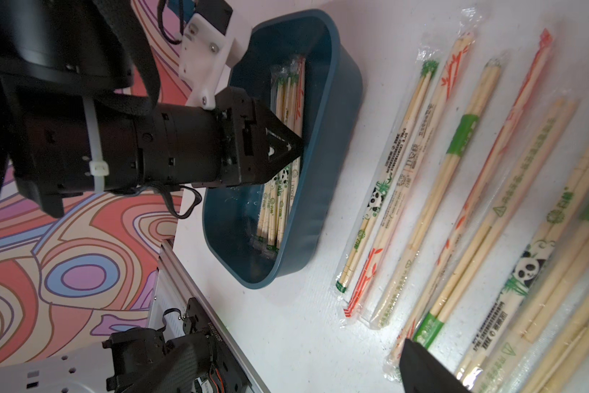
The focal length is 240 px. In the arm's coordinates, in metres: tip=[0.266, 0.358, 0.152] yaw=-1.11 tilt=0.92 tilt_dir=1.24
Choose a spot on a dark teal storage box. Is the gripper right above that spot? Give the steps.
Dark teal storage box: pixel (303, 33)
Where the gripper would land: (414, 307)
Offset right in the picture: about -0.071 m
Offset up in the picture: about 0.232 m
Picture right, in the arm's axes = (cos(yaw), sin(yaw)) = (cos(-1.11), sin(-1.11)) = (0.445, -0.896)
Picture up, in the arm's axes = (-sin(yaw), cos(yaw)) = (0.896, 0.445)
Move = offset right * picture right + offset up * picture up = -0.071 * (0.445, -0.896) + 0.232 * (0.896, 0.445) = (0.176, 0.167) m
New position = tip + move = (0.266, 0.358) + (0.176, 0.167) = (0.442, 0.525) m
Length of the move = sqrt(0.176^2 + 0.167^2) = 0.243 m
Lined up (within 0.02 m)? 0.243 >= 0.02, so no
